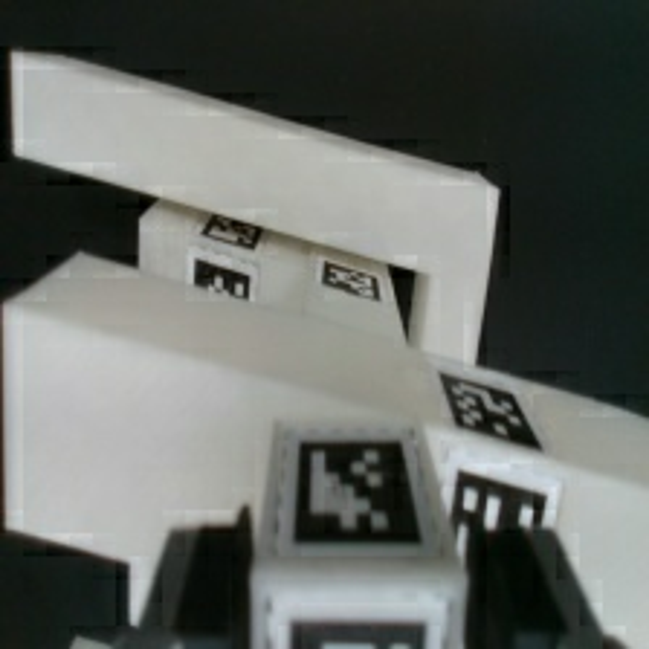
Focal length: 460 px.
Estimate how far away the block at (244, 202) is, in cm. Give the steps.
True size ≈ 17.4 cm
Opposite edges: (13, 136), (489, 273)
Size in the image = √((489 - 13)² + (273 - 136)²) = 495 px
Distance from the camera = focal length · true size / size in the image = 460 · 17.4 / 495 = 16.2 cm
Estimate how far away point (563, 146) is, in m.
0.184
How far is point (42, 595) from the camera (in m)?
0.224
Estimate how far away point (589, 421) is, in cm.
11.3
